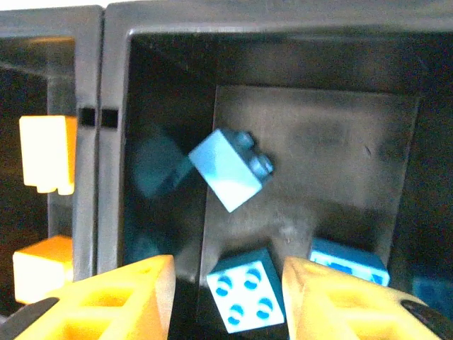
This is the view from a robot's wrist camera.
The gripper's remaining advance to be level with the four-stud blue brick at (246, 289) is 27 mm.
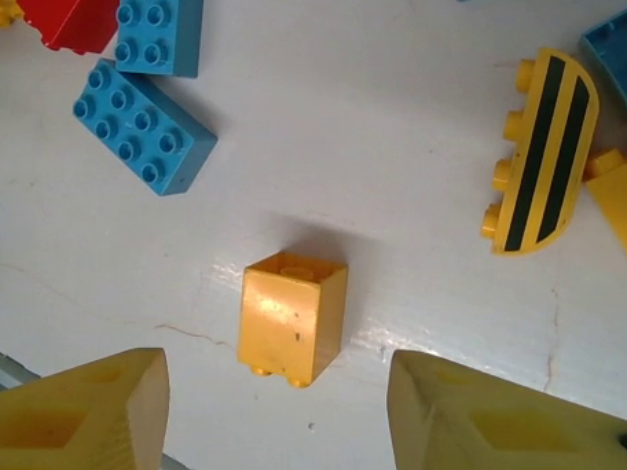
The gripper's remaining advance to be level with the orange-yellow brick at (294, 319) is 85 mm.
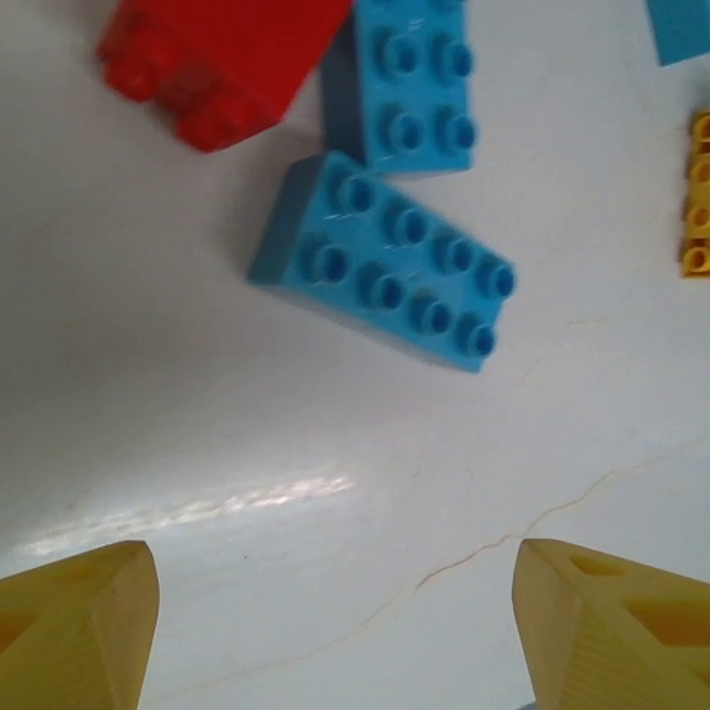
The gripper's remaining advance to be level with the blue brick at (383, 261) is 61 mm.
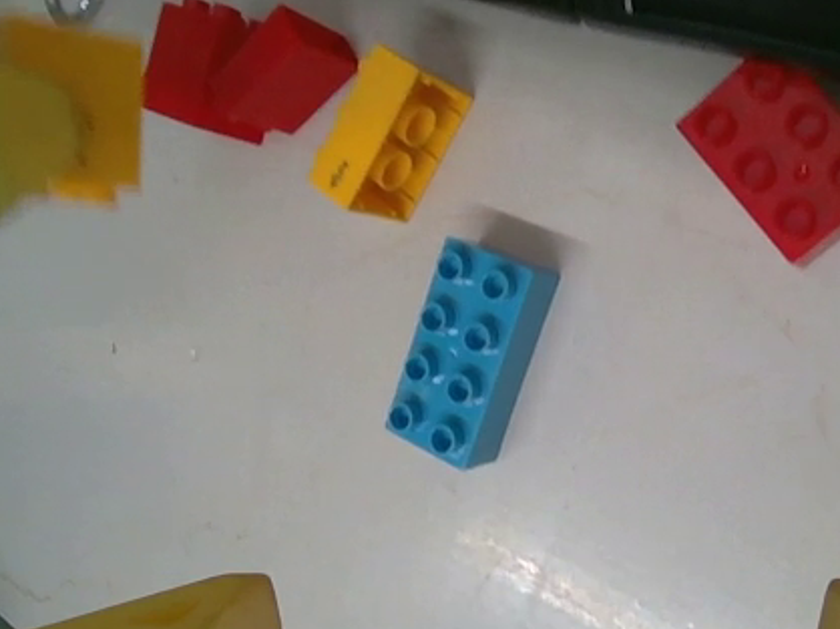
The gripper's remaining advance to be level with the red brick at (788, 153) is 123 mm.
